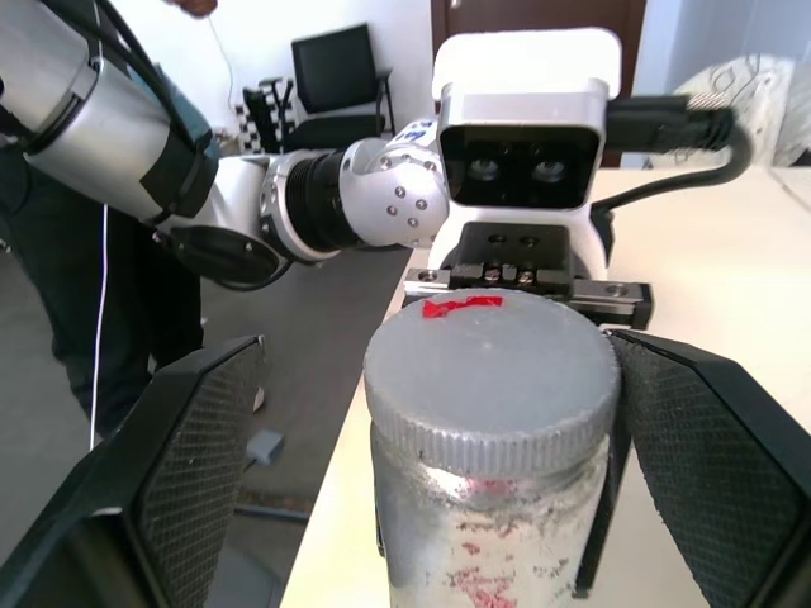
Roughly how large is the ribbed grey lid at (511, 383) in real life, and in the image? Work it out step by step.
Real size ≈ 4.4 cm
Edges: (366, 383), (619, 383)
Size in pixels = 619 - 366 = 253 px
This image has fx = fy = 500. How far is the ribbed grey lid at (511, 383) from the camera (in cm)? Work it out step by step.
Depth = focal length × real size / size in pixels = 500 × 4.4 / 253 = 8.7 cm
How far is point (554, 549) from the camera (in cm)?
8.8
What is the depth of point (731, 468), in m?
0.064
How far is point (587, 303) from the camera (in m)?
0.144
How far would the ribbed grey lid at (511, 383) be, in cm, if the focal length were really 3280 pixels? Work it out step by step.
Depth = focal length × real size / size in pixels = 3280 × 4.4 / 253 = 57.0 cm
